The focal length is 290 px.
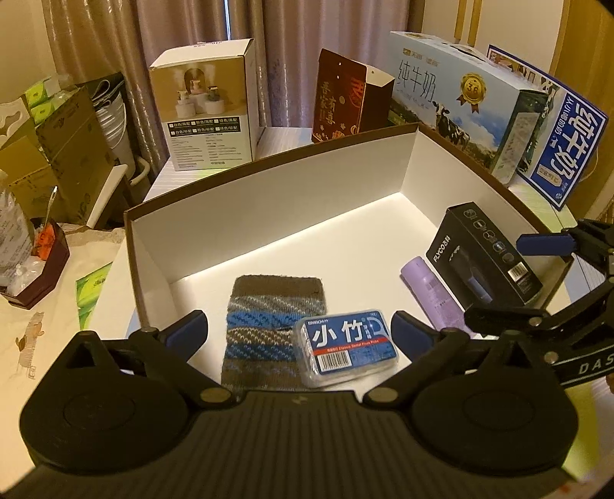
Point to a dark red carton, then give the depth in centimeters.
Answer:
(345,100), 36.5 centimeters

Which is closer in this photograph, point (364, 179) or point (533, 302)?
point (533, 302)

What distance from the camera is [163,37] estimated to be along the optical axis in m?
0.935

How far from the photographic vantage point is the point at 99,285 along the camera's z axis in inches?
19.45

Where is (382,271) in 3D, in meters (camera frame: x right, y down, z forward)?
(0.095, 0.032, 0.316)

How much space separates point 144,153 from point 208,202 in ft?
4.576

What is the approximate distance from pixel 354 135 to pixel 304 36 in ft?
3.485

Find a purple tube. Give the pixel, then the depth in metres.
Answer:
[432, 292], 0.273 metres

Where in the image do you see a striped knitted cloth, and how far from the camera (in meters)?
(268, 311), 0.255 meters

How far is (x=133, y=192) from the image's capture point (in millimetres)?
1210

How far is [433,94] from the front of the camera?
0.382 meters

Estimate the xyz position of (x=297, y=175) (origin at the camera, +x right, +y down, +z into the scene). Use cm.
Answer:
(-0.2, -6.8, 28.3)

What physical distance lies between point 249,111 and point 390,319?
323 mm

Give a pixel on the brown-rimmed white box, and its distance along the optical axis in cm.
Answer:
[268, 200], 28.7 cm

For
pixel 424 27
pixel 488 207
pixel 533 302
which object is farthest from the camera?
pixel 424 27

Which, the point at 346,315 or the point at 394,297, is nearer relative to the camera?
the point at 346,315

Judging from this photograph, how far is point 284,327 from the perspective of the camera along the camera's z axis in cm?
24.9

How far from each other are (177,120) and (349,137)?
250 millimetres

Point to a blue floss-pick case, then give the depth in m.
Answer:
(347, 346), 0.219 m

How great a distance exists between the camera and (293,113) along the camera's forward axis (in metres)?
1.292

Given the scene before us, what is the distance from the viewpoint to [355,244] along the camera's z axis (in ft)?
1.116

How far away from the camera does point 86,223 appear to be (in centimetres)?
81.0

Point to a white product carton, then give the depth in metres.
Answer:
[207,119], 0.363 metres
